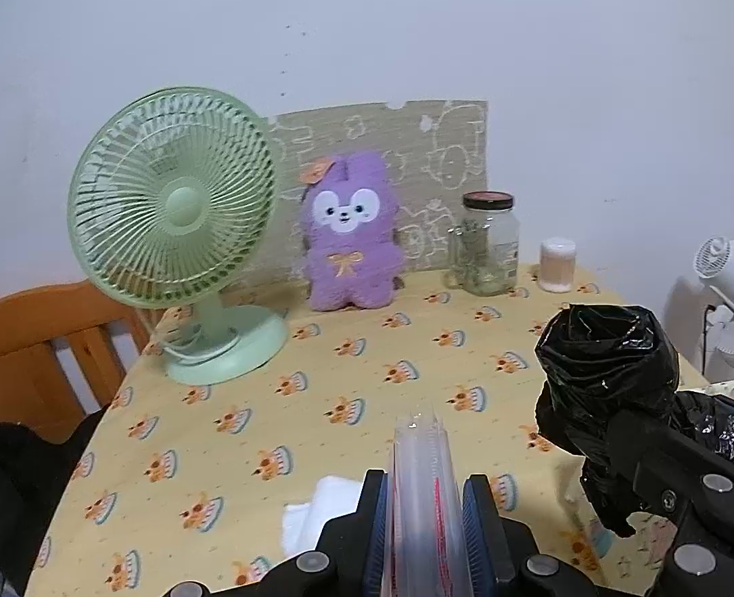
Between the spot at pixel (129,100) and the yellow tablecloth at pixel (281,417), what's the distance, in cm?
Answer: approximately 55.0 cm
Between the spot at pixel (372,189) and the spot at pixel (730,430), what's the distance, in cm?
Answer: approximately 52.4 cm
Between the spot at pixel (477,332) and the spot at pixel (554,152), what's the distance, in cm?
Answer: approximately 35.6 cm
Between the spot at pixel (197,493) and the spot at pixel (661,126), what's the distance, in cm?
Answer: approximately 87.8 cm
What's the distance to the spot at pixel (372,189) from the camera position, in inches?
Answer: approximately 22.2 in
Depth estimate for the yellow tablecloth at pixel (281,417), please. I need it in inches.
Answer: approximately 15.3 in
